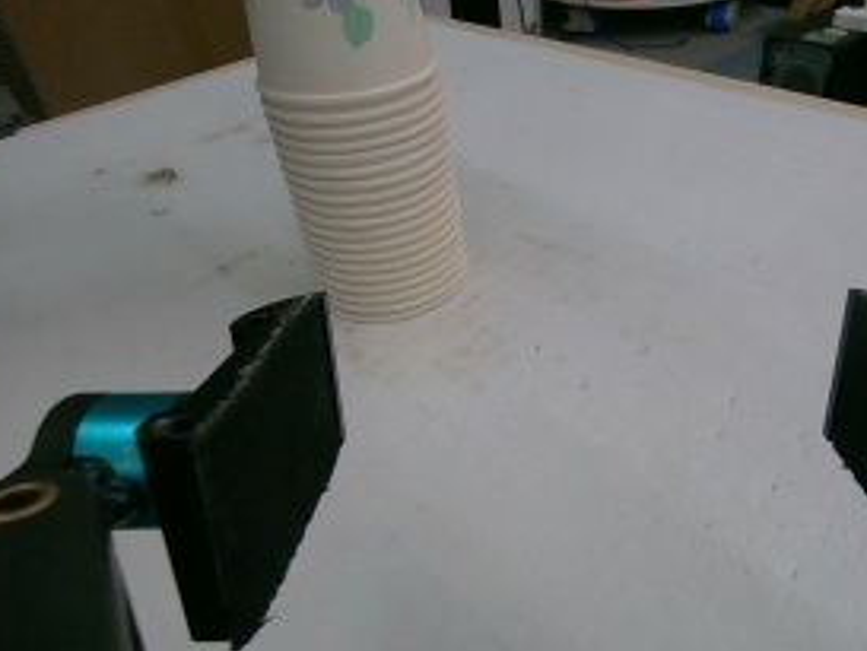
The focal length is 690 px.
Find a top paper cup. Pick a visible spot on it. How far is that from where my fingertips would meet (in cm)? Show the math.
Where the fingertips would meet: pixel (584, 410), depth ≈ 11.2 cm
Top paper cup: pixel (341, 39), depth ≈ 23.8 cm
Forward = object depth − fingertip depth = 23.8 − 11.2 = 12.6 cm
Right of the fingertips ≈ -7.4 cm
Down from the fingertips ≈ -12.1 cm
Total distance = √(forward² + right² + down²) = √(12.6² + (-7.4)² + (-12.1)²) = 19.0 cm
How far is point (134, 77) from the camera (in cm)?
174.5
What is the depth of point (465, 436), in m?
0.254
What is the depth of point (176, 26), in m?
1.734
